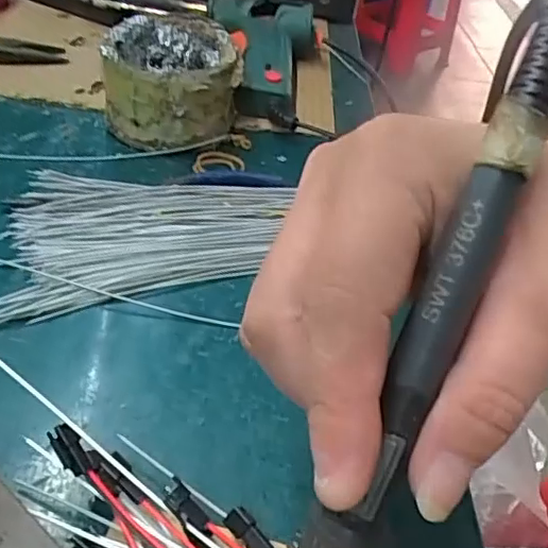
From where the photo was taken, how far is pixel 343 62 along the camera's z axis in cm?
52.1

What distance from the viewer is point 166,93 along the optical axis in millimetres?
371

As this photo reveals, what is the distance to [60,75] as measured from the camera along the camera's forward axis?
1.485 ft

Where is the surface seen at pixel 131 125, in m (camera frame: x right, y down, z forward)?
(-0.092, -0.095, 0.396)

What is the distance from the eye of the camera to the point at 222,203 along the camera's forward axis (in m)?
0.354

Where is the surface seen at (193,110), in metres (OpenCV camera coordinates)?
(-0.050, -0.102, 0.387)

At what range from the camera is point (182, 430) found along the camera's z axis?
250mm

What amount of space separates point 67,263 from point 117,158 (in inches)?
4.42

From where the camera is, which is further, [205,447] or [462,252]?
[205,447]

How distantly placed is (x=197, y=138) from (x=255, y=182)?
2.35 inches

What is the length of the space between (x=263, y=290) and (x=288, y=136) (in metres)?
0.296

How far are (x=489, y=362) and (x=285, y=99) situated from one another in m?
0.324

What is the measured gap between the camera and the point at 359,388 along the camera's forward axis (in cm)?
13.4

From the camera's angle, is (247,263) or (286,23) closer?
(247,263)

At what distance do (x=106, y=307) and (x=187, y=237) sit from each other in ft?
0.198

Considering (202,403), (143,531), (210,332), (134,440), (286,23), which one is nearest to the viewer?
(143,531)

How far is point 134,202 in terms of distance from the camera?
1.127ft

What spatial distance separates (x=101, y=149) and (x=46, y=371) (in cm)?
18.2

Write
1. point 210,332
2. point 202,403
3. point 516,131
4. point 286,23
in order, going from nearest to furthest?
point 516,131
point 202,403
point 210,332
point 286,23

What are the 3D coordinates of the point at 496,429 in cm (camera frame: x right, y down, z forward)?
(5.0, 3.5, 13.9)

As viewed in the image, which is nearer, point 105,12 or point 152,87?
point 152,87

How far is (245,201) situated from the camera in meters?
0.357

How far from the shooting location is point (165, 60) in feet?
1.281
